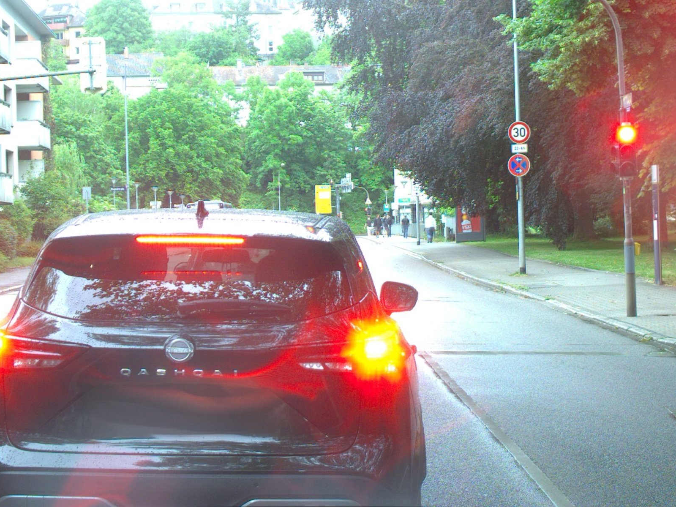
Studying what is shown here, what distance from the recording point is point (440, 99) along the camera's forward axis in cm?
5841

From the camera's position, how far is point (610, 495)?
28.0ft

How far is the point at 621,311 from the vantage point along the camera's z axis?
2519 cm

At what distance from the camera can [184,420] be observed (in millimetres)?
5134

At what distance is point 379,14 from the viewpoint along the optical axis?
62.4 m

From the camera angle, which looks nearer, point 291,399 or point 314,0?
point 291,399

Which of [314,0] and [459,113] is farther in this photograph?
[314,0]

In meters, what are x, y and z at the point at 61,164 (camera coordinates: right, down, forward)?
(-14.27, -4.56, 74.42)

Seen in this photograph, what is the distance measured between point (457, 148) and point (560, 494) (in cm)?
4640

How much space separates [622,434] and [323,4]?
54202 mm

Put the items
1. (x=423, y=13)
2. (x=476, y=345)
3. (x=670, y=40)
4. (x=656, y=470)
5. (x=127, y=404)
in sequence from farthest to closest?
(x=423, y=13), (x=670, y=40), (x=476, y=345), (x=656, y=470), (x=127, y=404)

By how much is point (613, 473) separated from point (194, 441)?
4.62 m

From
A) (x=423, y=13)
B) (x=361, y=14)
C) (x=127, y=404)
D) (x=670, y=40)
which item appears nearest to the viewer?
(x=127, y=404)

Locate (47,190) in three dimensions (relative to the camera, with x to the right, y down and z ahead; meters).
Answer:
(-12.92, -2.76, 64.13)

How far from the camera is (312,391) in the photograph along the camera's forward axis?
5109mm

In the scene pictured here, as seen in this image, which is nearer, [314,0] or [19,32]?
[19,32]

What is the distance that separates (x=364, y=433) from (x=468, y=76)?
168 feet

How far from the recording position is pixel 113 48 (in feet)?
116

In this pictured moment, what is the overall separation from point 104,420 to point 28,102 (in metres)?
61.1

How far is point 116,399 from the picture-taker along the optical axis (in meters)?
5.01

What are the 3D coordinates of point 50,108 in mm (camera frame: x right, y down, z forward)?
(-13436, -6729, 67514)

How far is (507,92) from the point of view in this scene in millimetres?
44750

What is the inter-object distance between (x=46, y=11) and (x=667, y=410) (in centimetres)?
5907
